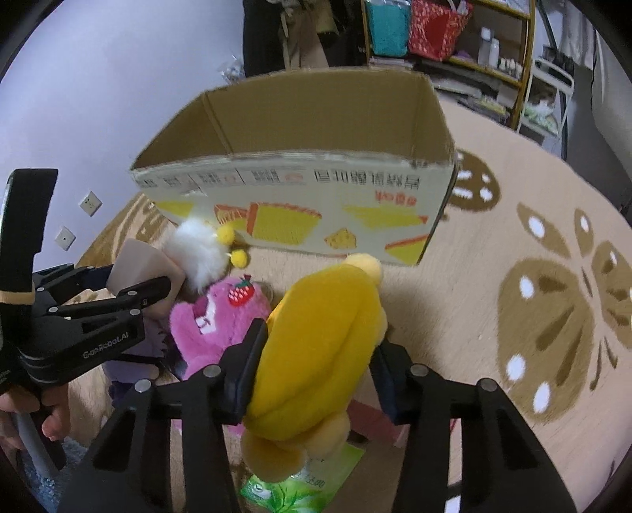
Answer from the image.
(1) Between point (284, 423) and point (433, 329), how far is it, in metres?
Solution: 0.138m
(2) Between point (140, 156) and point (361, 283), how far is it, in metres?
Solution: 0.213m
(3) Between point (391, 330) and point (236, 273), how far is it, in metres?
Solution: 0.143m
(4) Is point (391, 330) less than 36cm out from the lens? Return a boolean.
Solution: True
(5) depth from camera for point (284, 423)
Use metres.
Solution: 0.070m
